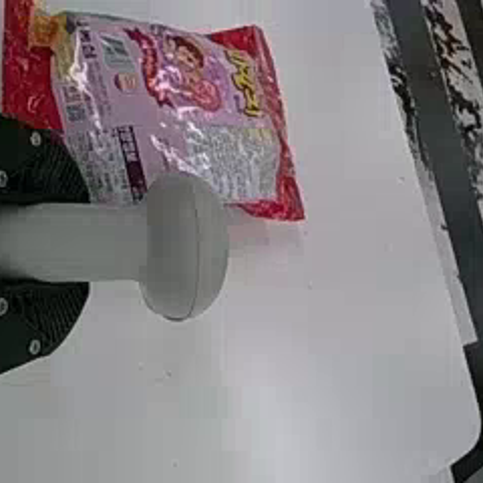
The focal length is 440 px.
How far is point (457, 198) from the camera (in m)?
2.036
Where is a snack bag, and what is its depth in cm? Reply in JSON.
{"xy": [155, 95], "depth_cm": 28.8}
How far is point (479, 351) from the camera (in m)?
1.863
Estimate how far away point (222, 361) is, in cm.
34.4
